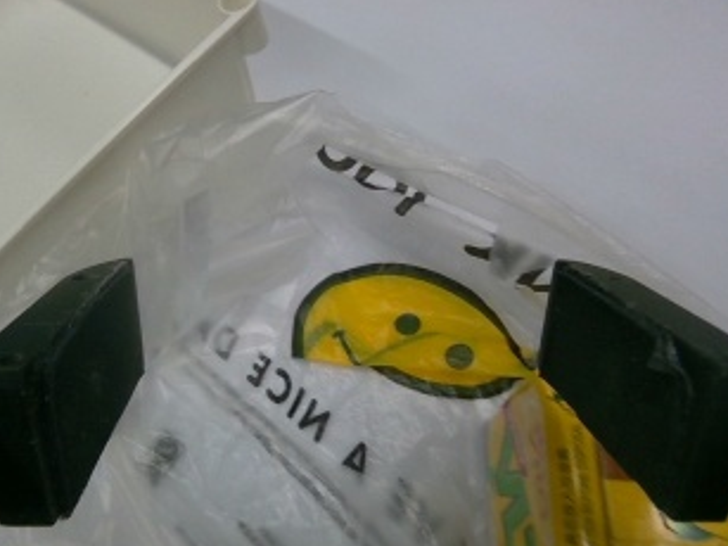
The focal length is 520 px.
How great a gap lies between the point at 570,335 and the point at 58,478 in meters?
0.084

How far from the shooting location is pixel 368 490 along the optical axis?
21.5cm

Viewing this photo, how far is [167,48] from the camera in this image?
1.031ft

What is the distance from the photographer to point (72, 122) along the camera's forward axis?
31.2 centimetres

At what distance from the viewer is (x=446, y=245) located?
237mm

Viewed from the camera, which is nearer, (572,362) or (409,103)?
(572,362)

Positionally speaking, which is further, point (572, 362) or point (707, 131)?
point (707, 131)

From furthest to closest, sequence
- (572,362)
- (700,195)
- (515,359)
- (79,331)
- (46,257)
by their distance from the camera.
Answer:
(700,195) → (515,359) → (46,257) → (572,362) → (79,331)

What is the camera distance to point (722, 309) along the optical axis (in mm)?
231

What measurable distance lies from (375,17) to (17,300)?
0.256 m

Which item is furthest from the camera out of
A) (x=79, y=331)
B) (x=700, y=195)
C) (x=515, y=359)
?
(x=700, y=195)

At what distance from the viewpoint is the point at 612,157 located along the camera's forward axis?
265 millimetres

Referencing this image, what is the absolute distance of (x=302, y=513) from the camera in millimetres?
214

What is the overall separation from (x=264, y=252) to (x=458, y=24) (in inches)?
7.07

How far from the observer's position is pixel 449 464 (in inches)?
8.52

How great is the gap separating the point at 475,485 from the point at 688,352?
160 millimetres

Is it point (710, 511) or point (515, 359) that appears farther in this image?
point (515, 359)

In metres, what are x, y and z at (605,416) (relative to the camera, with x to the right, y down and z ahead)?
(0.038, 0.023, 0.087)

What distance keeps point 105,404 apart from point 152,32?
31.2 cm

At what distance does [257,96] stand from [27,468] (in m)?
0.279

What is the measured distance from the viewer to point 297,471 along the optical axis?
0.726 ft

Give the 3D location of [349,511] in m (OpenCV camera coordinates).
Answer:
(-0.006, 0.098, 0.213)

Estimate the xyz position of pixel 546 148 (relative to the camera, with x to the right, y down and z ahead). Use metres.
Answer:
(0.091, -0.063, 0.271)
